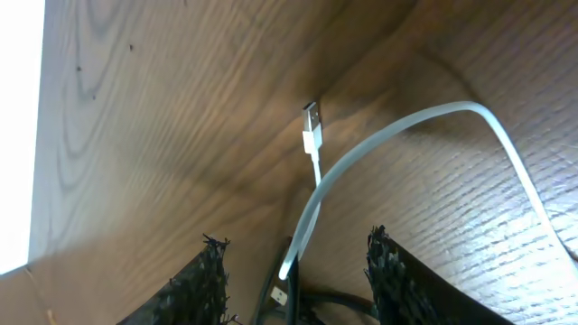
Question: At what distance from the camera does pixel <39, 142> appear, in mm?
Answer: 458 millimeters

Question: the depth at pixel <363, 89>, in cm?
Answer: 14.9 centimeters

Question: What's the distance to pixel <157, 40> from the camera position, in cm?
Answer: 23.2 centimeters

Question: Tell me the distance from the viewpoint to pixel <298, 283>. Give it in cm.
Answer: 20.7 centimeters

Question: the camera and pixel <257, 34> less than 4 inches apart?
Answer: No

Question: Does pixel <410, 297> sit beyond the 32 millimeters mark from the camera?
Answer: Yes

